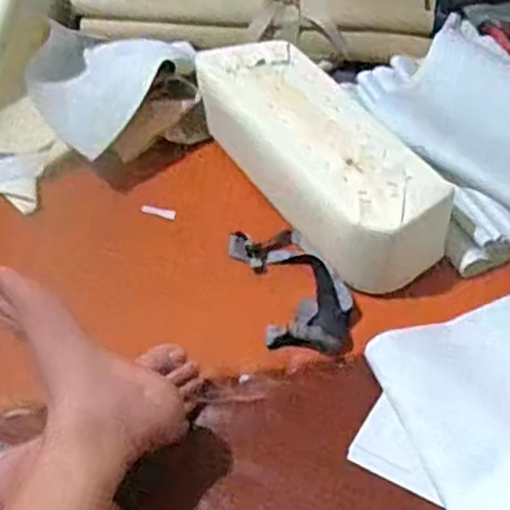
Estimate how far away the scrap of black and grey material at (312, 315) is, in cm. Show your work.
Edges: (283, 230), (334, 356)
Actual span ≈ 16.8 cm
Span in the image = √((334 - 283)² + (356 - 230)²) = 136 px
Focal length ≈ 750 px
Depth = focal length · actual span / span in the image = 750 · 16.8 / 136 = 92.6 cm
